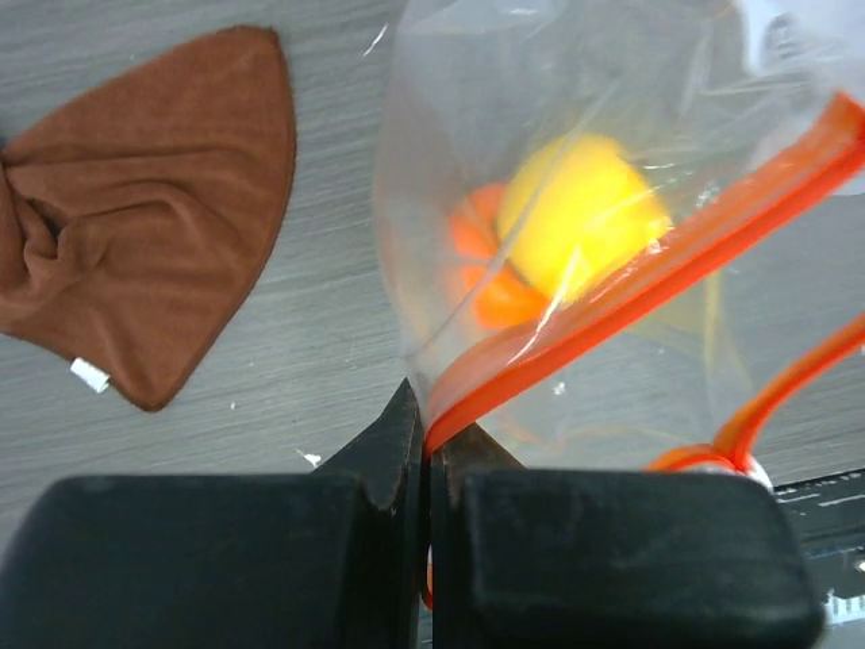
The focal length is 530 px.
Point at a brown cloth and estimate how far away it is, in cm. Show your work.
Position in the image: (145, 192)
Edge pixels: (55, 352), (229, 28)
Size in the image = √((229 - 55)² + (352 - 28)²) = 368 px
True size ≈ 24.8 cm
Distance from the camera = focal length · true size / size in the image = 530 · 24.8 / 368 = 35.7 cm
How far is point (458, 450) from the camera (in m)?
0.09
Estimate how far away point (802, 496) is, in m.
0.42
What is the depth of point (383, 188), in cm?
35.1
